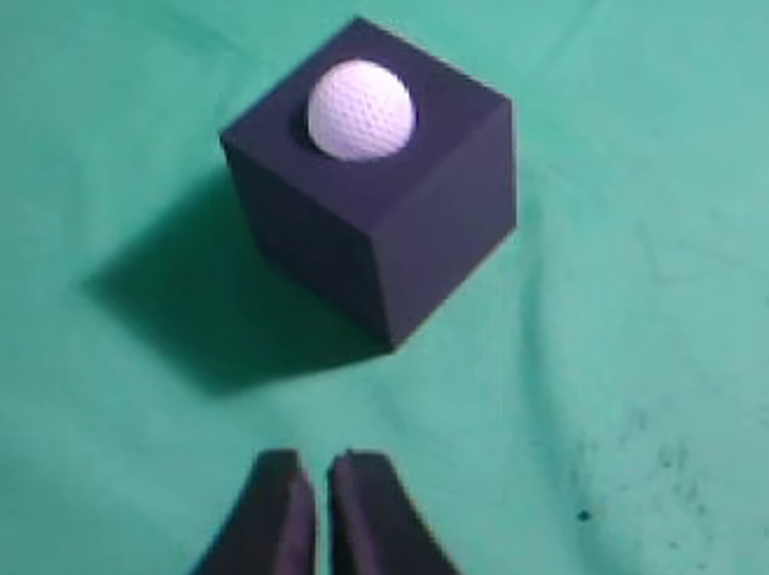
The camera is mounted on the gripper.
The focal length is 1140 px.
Would a computed width ratio of the ball over the cube at 398,209 above one be a mistake?
Yes
Scanned at equal distance, which of the cube at 398,209 or the ball would fill more pixels of a time-of-flight sensor's image?
The cube
